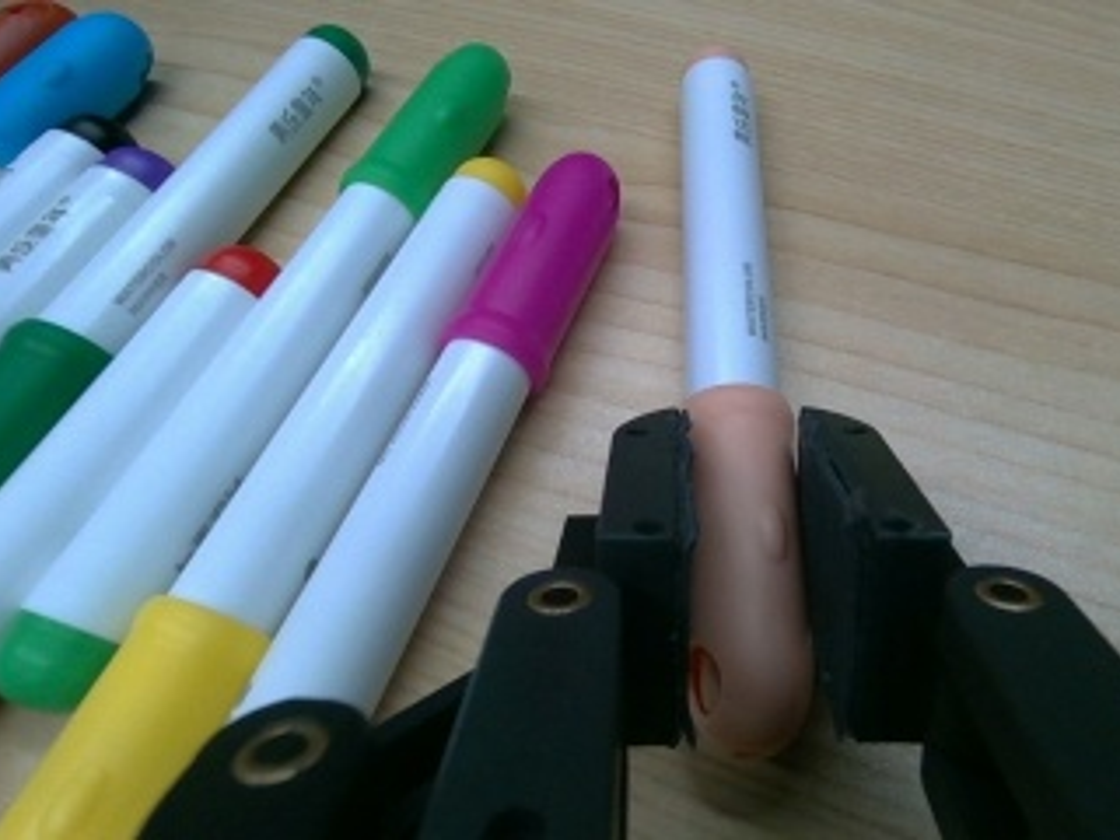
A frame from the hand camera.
> How far from the camera would you say the magenta-capped marker at [540, 264] is?
Approx. 128 mm.
> How much jaw opening does the white marker at [726, 225] require?
Approx. 13 mm.
> Depth of the white marker at [726, 225] from the viewer?
Approx. 120 mm.
> Next, the distance between the white marker at [726, 225] and the magenta-capped marker at [540, 264].
Approx. 32 mm.
